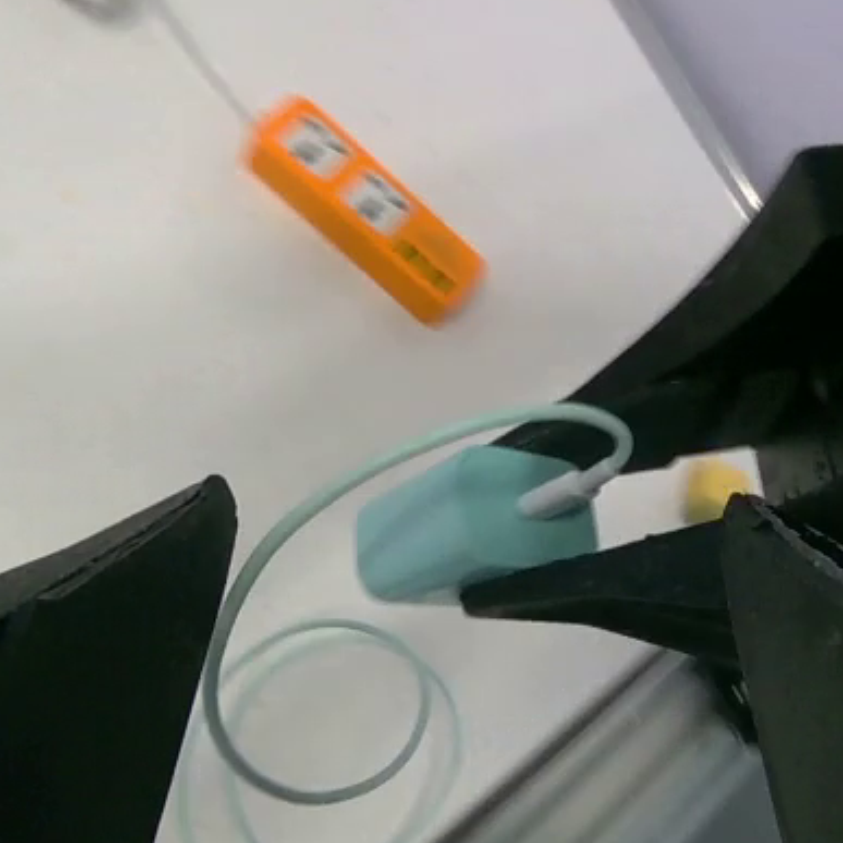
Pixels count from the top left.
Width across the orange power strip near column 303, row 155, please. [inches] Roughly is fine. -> 2 in or so.
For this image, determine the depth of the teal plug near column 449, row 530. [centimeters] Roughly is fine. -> Around 19 cm.
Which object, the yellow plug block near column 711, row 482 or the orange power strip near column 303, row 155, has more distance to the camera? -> My answer is the yellow plug block.
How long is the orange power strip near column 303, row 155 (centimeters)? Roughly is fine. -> 16 cm.
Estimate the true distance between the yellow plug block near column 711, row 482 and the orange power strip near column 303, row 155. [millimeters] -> Just about 343 mm.
